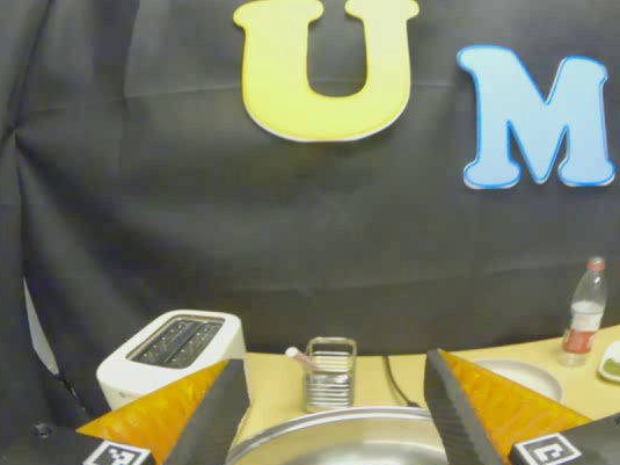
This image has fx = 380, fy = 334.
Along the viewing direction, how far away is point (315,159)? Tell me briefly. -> 639 mm from the camera.
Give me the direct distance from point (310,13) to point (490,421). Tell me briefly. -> Straight line: 754 mm.
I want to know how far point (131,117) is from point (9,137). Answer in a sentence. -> They're about 309 mm apart.
